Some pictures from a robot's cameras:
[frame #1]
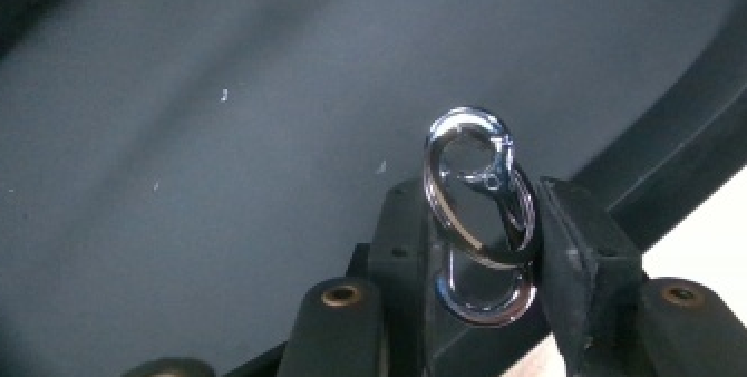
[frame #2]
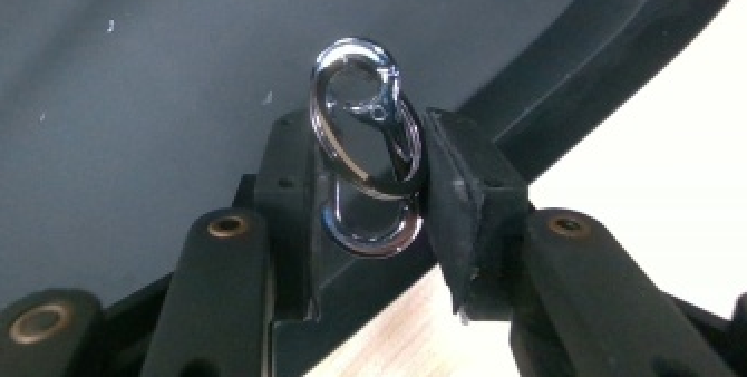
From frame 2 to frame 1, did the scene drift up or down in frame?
Down.

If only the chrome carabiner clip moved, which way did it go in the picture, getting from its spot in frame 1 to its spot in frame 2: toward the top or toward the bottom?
Toward the top.

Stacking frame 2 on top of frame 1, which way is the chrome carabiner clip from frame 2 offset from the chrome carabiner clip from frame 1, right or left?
Left.

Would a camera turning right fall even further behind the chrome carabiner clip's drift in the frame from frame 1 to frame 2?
Yes.

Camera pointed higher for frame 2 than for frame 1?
No.

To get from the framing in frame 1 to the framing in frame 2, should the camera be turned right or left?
Right.

